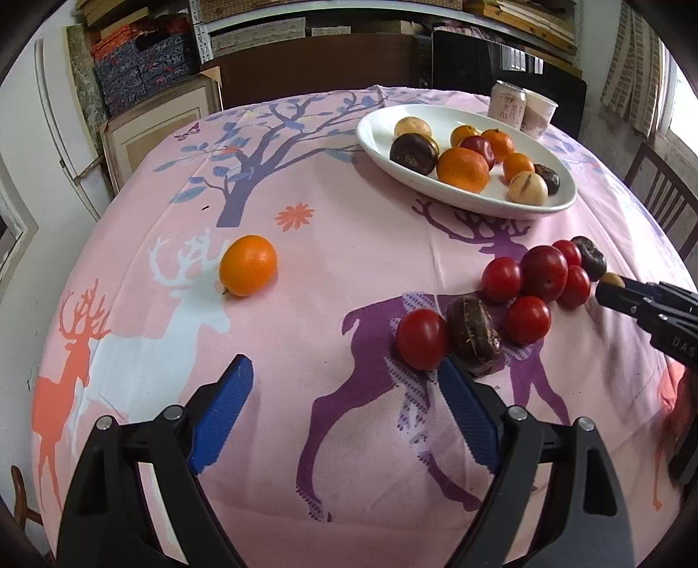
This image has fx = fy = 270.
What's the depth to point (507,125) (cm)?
around 28.4 cm
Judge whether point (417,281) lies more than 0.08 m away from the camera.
yes
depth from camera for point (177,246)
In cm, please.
around 20.0 cm
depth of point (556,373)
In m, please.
around 0.126 m
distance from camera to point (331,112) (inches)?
around 15.0 in
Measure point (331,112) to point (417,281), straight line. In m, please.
around 0.365 m
